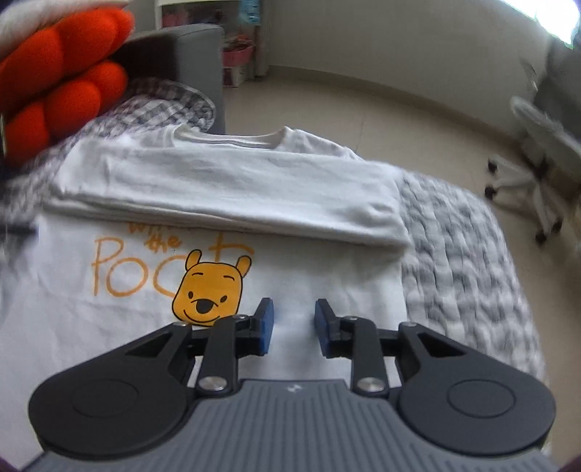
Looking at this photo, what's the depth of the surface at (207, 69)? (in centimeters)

approximately 51.6 cm

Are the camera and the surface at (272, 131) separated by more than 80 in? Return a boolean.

false

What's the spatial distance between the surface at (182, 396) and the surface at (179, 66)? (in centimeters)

approximately 58.1 cm

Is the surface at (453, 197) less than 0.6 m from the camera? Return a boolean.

true

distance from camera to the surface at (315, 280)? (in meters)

approximately 0.177 m

